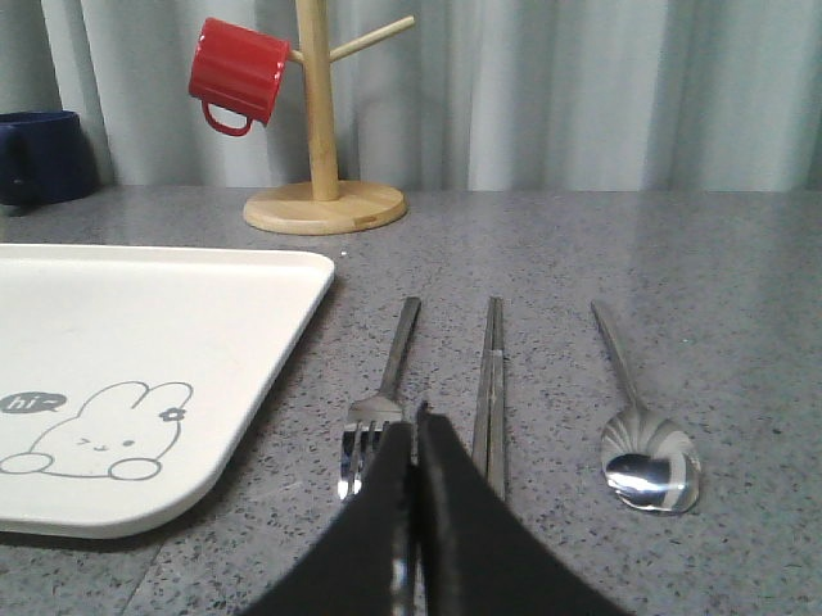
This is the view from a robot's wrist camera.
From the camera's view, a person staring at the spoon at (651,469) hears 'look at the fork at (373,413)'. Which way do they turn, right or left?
Left
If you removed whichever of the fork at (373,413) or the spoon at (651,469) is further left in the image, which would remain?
The spoon
